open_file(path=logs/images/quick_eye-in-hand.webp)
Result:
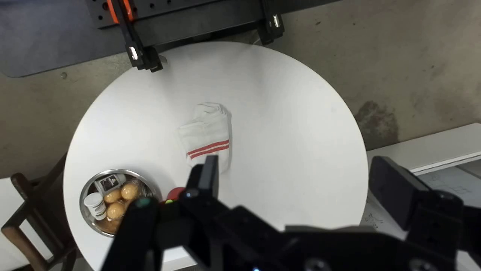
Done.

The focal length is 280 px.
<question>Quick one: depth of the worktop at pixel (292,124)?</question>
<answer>About 0.788 m.</answer>
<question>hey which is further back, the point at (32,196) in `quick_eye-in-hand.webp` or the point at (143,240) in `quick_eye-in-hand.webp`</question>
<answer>The point at (32,196) in `quick_eye-in-hand.webp`.</answer>
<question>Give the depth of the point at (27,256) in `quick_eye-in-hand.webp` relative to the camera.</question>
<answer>About 1.017 m.</answer>
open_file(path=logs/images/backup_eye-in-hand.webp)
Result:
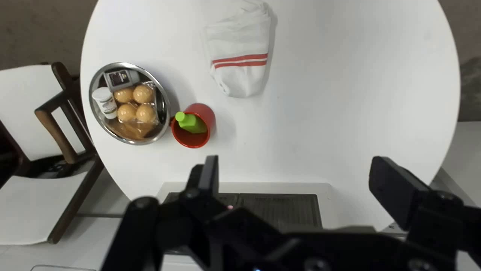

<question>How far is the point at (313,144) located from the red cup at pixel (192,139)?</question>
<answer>About 0.296 m.</answer>
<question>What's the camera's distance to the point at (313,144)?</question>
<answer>About 0.678 m.</answer>
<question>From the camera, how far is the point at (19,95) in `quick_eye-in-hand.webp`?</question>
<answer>About 1.476 m.</answer>
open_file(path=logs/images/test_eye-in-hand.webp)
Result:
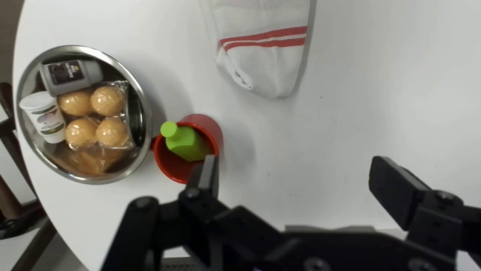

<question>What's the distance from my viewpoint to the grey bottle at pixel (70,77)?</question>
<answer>About 0.399 m.</answer>
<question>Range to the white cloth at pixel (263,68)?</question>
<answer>About 0.364 m.</answer>
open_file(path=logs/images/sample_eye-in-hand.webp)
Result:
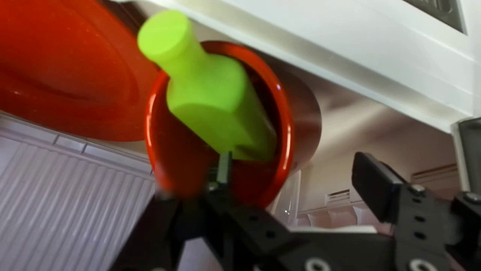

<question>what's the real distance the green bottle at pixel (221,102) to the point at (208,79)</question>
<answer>About 0.012 m.</answer>
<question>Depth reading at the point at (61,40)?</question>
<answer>About 0.211 m.</answer>
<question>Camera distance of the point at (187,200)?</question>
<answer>About 0.119 m.</answer>
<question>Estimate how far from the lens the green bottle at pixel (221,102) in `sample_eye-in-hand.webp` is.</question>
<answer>About 0.130 m.</answer>
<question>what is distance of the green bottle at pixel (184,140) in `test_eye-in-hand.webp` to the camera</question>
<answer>About 0.369 m.</answer>
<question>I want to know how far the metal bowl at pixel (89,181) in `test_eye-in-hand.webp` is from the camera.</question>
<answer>About 0.408 m.</answer>
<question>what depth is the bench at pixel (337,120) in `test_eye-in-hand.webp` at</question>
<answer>About 0.423 m.</answer>
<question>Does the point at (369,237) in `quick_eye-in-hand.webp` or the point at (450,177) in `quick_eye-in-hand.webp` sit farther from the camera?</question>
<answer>The point at (450,177) in `quick_eye-in-hand.webp`.</answer>
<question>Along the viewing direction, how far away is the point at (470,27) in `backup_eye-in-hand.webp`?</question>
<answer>About 1.160 m.</answer>
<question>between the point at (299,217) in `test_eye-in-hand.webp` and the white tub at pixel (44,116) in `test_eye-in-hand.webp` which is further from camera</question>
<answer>The point at (299,217) in `test_eye-in-hand.webp`.</answer>
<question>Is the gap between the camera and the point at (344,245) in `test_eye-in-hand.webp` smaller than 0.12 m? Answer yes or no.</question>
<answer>Yes.</answer>
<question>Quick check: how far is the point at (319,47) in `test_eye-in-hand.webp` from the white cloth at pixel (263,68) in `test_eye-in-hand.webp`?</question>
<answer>About 0.096 m.</answer>
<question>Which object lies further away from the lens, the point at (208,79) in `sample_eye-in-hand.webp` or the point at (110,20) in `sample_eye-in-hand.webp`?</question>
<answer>The point at (110,20) in `sample_eye-in-hand.webp`.</answer>
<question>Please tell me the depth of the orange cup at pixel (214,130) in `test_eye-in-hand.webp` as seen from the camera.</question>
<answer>About 0.404 m.</answer>
